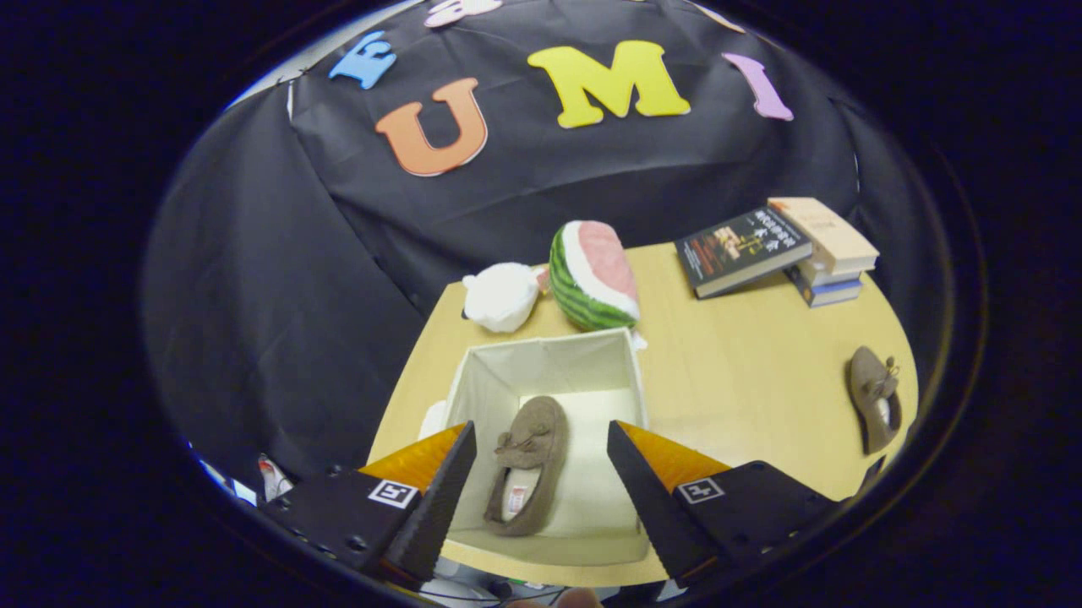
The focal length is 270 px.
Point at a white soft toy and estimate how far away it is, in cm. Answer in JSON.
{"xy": [500, 295], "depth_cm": 49.2}
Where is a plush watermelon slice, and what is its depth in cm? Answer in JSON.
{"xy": [591, 274], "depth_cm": 41.5}
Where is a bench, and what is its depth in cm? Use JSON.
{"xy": [743, 380], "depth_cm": 31.2}
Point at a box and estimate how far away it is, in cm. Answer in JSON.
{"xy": [485, 377], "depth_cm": 30.9}
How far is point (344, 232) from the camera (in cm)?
68.1
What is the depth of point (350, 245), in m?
0.708
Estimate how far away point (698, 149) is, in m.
0.512
